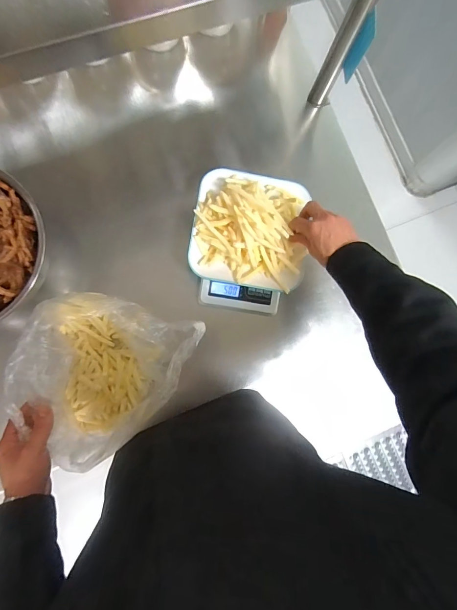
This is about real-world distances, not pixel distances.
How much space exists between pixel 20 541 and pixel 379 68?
5.632 ft

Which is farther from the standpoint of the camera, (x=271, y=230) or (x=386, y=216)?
(x=386, y=216)

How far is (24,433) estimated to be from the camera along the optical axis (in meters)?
0.463

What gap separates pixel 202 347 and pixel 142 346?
18.8 centimetres

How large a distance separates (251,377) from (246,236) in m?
0.262

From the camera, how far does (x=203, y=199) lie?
621mm

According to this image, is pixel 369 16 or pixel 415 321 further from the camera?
pixel 369 16

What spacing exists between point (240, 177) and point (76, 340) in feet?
1.352

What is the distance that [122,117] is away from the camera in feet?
2.103

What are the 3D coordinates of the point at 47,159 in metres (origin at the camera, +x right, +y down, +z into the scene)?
(-0.342, -0.275, 0.648)

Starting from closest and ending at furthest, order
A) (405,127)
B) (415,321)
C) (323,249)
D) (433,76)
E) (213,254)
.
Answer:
1. (415,321)
2. (323,249)
3. (213,254)
4. (433,76)
5. (405,127)

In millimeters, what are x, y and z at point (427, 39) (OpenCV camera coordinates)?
(674, -895, 1161)

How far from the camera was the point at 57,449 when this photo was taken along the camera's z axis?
1.655ft

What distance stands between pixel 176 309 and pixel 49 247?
10.72 inches

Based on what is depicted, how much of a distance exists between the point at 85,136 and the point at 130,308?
34.7 centimetres

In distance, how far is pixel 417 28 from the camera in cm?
116.2

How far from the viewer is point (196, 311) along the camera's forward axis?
0.754 metres

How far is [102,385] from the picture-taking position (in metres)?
0.570

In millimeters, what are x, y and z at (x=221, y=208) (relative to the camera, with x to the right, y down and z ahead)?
(-12, -167, 596)

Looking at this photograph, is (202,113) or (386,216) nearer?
(202,113)

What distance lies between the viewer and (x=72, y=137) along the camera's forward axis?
0.652 meters

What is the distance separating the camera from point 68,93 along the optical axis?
65.9 centimetres

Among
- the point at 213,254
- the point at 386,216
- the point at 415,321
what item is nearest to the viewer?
the point at 415,321
